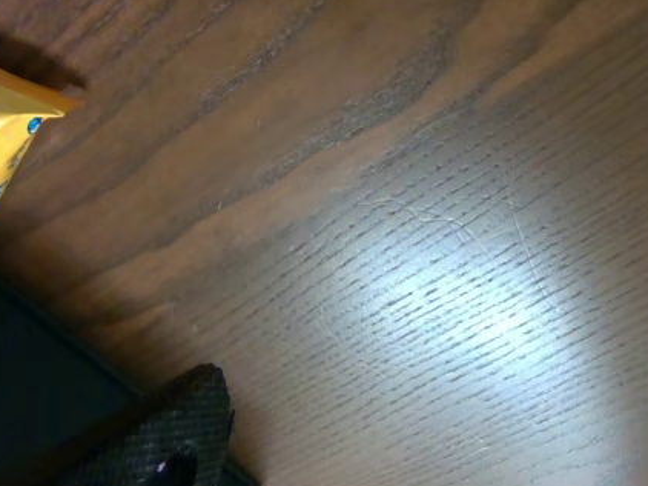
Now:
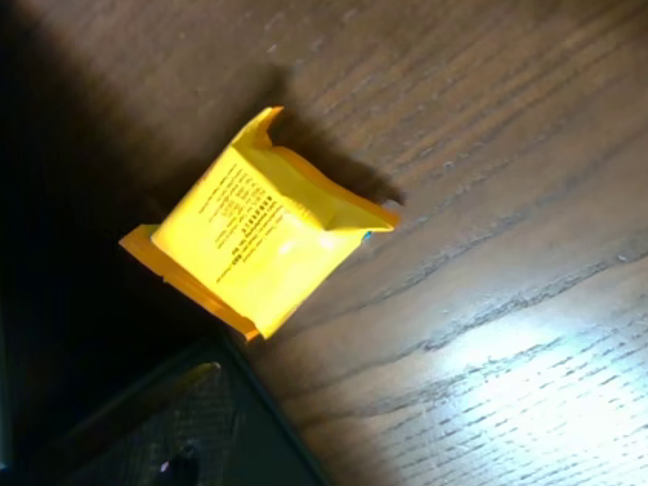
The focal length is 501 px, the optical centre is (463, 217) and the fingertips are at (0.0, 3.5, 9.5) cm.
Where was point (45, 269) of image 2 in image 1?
out of view
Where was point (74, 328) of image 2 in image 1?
out of view
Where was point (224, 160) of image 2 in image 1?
out of view
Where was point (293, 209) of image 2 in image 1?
out of view
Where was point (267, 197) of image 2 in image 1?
out of view
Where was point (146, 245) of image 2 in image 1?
out of view
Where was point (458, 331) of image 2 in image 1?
[186, 225]
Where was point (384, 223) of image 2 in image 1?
[53, 109]
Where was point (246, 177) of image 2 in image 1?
out of view
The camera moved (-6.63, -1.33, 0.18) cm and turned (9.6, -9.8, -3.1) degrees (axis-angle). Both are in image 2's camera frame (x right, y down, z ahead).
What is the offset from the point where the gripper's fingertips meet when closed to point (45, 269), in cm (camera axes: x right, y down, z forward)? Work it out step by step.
Same point in image 1: out of view, so can't triangulate
Estimated depth ≈ 20.0 cm
Right of the camera ≈ -17.0 cm
Down from the camera ≈ 2.1 cm
From the fingertips = (right, down, depth) - fingertips = (-17.0, 2.1, 20.0) - (0.0, 3.5, 9.5) = (-17.0, -1.4, 10.5) cm
Would closing now pinch that exact spot? no
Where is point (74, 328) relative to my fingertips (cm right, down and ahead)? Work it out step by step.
Same point in image 1: out of view, so can't triangulate
Estimated depth ≈ 19.5 cm
Right of the camera ≈ -15.4 cm
Down from the camera ≈ 4.4 cm
From the fingertips = (right, down, depth) - fingertips = (-15.4, 4.4, 19.5) - (0.0, 3.5, 9.5) = (-15.4, 0.9, 10.0) cm
Would closing now pinch that exact spot? no
